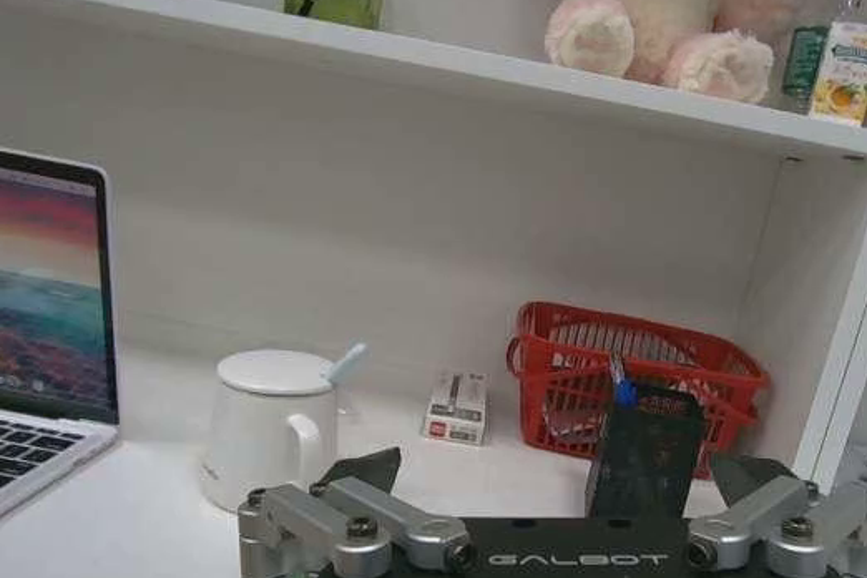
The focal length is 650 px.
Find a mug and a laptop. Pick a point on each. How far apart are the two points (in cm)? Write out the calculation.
Mug: at (274, 402), depth ≈ 41.9 cm
Laptop: at (57, 323), depth ≈ 45.6 cm
Difference across the image ≈ 17.7 cm
Depth difference = 45.6 - 41.9 = 3.7 cm
Distance = sqrt(difference across the image^2 + depth difference^2) = sqrt(17.7^2 + 3.7^2) = 18.1 cm
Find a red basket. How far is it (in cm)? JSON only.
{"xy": [558, 352], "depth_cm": 57.9}
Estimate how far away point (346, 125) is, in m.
0.715
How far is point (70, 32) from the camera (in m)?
0.703
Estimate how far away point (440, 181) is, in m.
0.725
